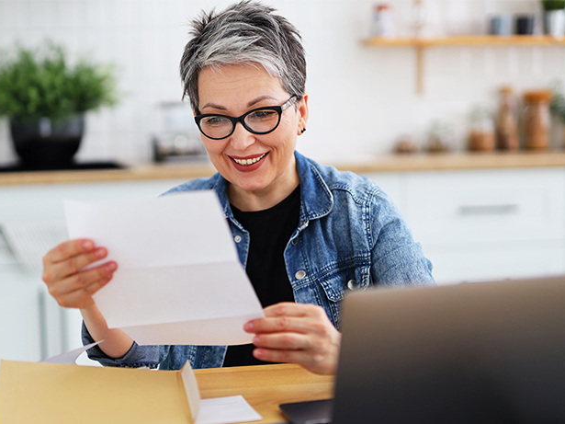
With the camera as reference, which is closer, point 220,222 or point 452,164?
point 220,222

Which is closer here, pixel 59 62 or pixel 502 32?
pixel 59 62

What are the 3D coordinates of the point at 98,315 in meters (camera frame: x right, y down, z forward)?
(-0.31, 0.17, 1.03)

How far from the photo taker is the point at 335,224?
1.26m

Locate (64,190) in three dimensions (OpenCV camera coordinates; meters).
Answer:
(-0.79, -0.08, 2.22)

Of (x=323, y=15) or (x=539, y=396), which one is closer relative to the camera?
(x=539, y=396)

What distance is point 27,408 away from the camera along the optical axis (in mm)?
766

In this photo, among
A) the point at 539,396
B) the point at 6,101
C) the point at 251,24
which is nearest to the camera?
the point at 539,396

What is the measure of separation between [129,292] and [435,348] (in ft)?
1.31

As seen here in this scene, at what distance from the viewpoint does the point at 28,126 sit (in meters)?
2.41

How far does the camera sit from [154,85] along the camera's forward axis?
9.35 feet

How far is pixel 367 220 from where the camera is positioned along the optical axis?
124cm

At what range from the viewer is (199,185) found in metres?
1.43

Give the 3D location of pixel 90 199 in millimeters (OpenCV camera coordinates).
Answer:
(-698, -47, 2239)

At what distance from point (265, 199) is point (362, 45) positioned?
190 cm

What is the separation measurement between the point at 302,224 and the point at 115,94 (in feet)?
5.76

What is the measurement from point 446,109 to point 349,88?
0.51 metres

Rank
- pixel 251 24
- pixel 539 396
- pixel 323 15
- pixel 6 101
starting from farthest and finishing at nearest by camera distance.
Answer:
pixel 323 15, pixel 6 101, pixel 251 24, pixel 539 396

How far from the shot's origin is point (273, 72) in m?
1.15

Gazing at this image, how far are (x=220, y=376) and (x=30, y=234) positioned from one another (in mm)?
1466

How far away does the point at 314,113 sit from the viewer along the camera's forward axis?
3.03 metres

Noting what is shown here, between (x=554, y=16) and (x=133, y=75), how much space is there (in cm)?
200

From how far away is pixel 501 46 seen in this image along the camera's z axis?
3144 mm
